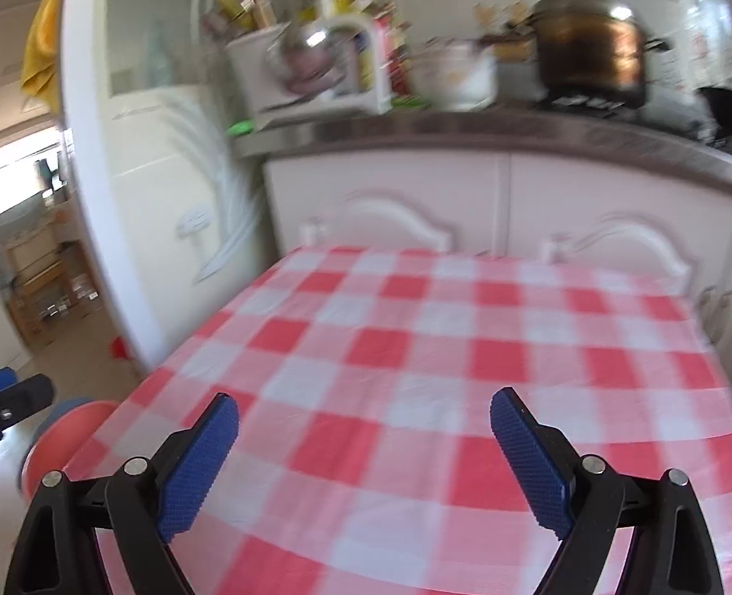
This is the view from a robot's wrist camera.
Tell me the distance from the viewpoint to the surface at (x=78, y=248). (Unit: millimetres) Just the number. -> 1823
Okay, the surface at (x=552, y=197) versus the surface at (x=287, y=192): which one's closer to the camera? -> surface at (x=552, y=197)
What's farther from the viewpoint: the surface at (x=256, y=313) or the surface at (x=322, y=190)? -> surface at (x=322, y=190)
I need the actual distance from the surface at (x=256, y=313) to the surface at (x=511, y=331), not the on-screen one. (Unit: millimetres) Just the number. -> 287
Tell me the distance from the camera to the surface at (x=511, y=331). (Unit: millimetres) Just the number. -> 310
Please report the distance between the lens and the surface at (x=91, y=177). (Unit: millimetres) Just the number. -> 319
